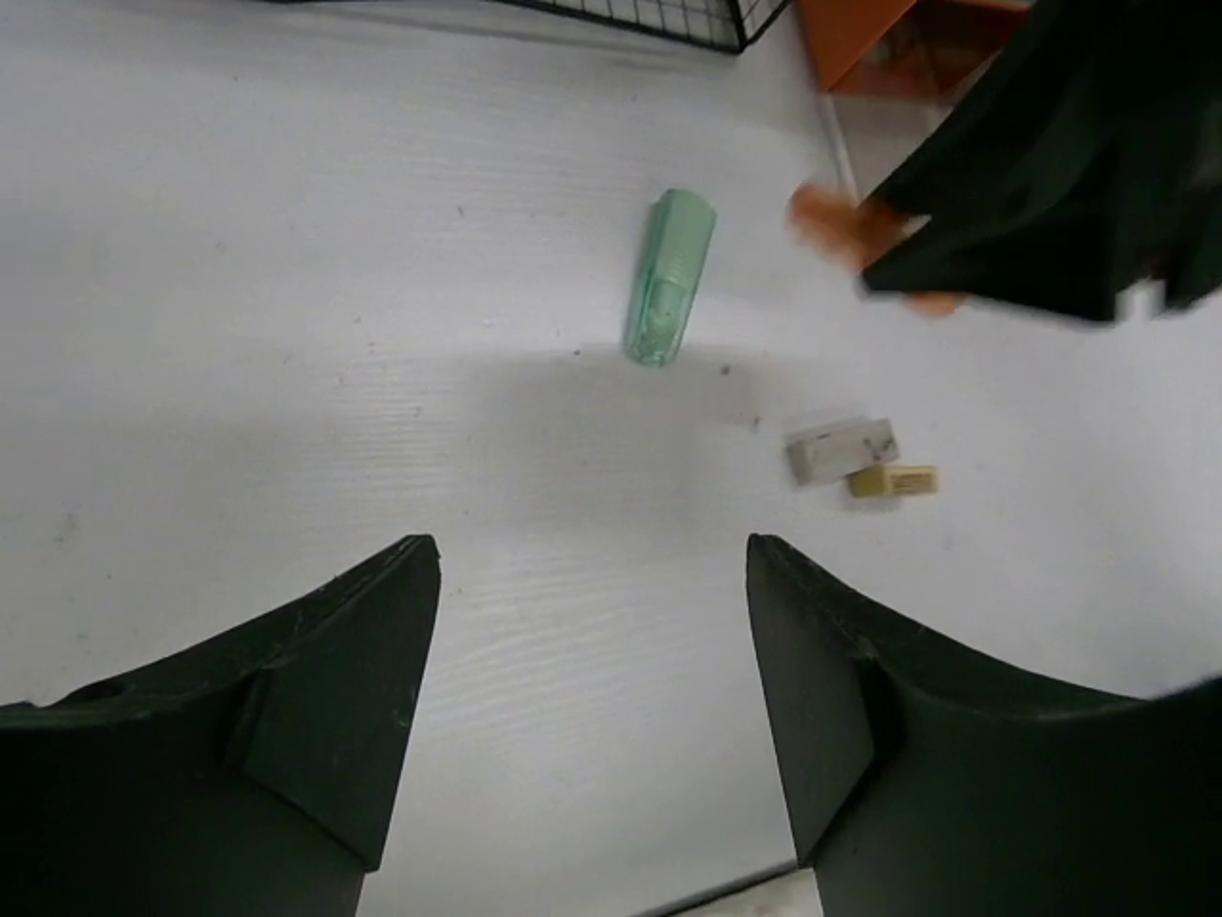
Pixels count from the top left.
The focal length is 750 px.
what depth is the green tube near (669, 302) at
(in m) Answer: 0.320
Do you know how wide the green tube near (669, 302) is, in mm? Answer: 28
